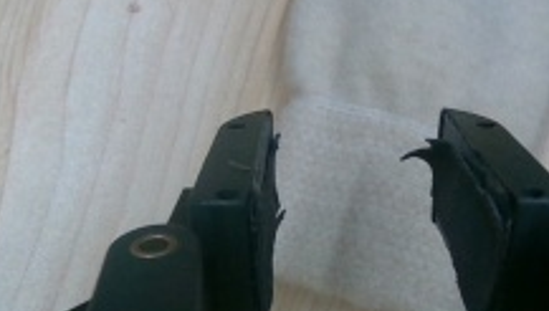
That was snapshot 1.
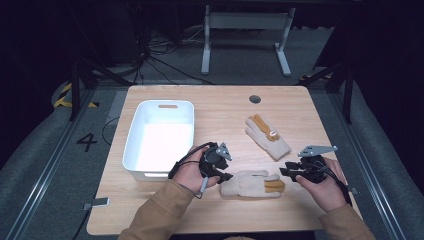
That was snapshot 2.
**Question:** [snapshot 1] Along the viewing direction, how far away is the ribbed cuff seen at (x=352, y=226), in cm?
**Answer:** approximately 14.8 centimetres

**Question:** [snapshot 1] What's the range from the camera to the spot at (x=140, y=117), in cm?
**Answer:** approximately 18.2 centimetres

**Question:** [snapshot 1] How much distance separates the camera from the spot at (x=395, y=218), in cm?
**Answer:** approximately 14.8 centimetres

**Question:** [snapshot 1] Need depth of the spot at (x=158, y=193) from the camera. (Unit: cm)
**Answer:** approximately 17.4 centimetres

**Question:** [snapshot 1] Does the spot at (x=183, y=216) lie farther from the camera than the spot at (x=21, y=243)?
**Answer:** nope

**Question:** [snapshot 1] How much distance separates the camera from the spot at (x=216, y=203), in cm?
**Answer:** approximately 8.0 centimetres

